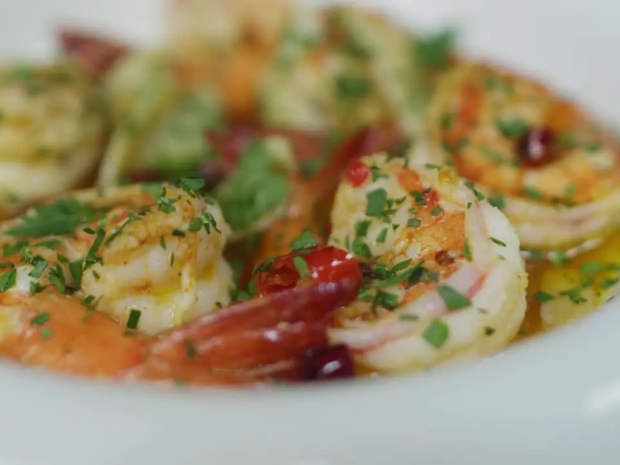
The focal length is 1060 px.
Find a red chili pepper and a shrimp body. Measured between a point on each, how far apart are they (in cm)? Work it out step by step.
Red chili pepper: at (308, 269), depth ≈ 16.5 cm
Shrimp body: at (106, 259), depth ≈ 16.6 cm
Gap across the image ≈ 3.1 cm
Depth gap = 16.6 − 16.5 = 0.1 cm
Straight-line distance = √(gap across the image² + depth gap²) = √(3.1² + 0.1²) = 3.1 cm
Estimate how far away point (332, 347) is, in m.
0.157
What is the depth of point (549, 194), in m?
0.200
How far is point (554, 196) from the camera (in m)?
0.200
